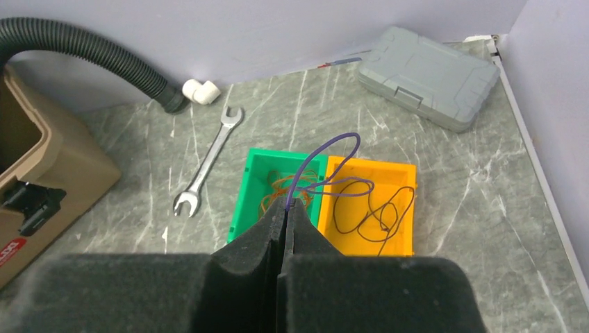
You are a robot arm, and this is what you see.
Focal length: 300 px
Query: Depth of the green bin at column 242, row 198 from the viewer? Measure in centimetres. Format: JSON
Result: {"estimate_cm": 43.3}
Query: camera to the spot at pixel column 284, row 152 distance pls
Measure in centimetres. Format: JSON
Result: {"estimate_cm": 44.4}
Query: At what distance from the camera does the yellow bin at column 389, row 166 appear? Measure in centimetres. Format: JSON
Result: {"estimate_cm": 41.1}
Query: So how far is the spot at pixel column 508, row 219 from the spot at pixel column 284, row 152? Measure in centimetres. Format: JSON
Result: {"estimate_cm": 34.0}
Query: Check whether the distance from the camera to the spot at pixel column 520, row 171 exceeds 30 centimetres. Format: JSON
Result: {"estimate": true}
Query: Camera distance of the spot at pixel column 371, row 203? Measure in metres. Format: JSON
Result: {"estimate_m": 0.472}
